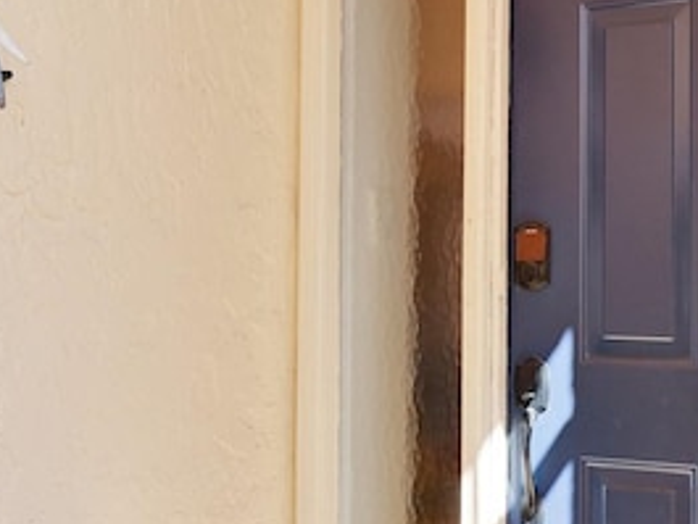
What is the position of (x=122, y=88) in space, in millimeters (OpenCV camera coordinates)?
(-328, -263, 1362)

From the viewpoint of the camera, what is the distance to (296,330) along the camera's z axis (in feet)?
5.64

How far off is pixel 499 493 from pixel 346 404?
37 cm

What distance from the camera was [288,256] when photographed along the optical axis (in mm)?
1720

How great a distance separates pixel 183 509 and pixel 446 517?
50 cm

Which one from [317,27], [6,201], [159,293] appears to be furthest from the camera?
[317,27]

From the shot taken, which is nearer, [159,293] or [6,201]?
[6,201]

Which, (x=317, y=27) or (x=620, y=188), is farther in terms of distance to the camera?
(x=317, y=27)

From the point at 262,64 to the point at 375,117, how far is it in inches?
9.6

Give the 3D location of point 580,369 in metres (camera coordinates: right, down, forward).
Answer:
(0.44, 0.20, 1.47)

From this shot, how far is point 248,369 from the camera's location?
5.29ft

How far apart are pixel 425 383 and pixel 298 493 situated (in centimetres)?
34

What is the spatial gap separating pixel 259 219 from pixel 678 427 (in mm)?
879

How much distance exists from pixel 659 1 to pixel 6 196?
3.57 feet

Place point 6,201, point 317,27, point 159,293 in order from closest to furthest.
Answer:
point 6,201 → point 159,293 → point 317,27

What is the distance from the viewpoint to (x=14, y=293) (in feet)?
3.95

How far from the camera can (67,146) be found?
4.19ft

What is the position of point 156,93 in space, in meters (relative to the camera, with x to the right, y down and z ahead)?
(-0.29, -0.27, 1.42)

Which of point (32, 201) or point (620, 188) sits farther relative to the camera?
point (620, 188)

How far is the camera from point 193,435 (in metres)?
1.48

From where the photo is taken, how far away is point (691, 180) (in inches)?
54.2

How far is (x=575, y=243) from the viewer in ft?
4.87

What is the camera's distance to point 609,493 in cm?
144
